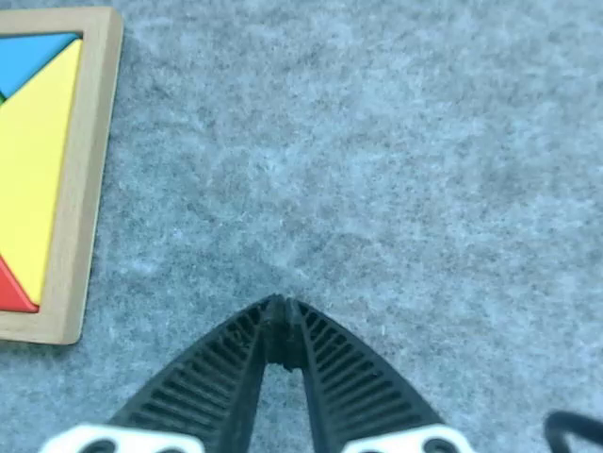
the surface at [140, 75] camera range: 15.7 centimeters
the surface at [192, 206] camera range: 14.6 centimeters
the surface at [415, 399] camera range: 8.7 centimeters
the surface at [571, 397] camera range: 12.2 centimeters
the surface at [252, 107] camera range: 14.8 centimeters
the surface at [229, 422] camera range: 8.4 centimeters
